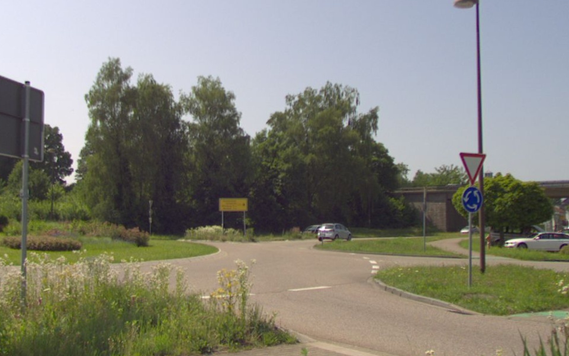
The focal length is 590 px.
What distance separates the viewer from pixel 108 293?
8.65m

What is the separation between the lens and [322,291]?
14.3 m

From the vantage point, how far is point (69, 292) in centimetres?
915

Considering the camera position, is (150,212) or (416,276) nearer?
(416,276)

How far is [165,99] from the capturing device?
209 feet

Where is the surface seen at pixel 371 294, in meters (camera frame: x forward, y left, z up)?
(14.14, -2.00, -2.65)

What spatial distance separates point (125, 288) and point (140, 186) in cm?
5498

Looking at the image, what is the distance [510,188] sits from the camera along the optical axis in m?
46.1

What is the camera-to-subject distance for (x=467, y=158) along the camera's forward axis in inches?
559

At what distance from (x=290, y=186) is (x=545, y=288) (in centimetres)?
6195

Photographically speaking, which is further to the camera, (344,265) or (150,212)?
(150,212)

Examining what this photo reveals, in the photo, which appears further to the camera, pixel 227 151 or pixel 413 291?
pixel 227 151

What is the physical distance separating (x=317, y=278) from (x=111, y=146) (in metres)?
46.9

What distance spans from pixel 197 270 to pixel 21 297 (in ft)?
32.8

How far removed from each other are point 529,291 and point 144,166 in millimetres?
52337

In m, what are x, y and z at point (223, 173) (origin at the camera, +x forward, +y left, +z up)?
(65.99, 6.92, 0.43)

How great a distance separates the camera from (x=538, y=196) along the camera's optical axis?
4597cm

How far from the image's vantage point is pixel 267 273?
18.8 meters

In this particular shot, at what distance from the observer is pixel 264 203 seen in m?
77.1

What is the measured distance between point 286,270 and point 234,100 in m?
50.3

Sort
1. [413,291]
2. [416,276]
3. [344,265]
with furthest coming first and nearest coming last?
[344,265] > [416,276] > [413,291]

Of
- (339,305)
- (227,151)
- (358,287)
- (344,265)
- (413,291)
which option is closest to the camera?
(339,305)

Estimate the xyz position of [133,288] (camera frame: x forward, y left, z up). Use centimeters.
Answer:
(978, 257, -183)
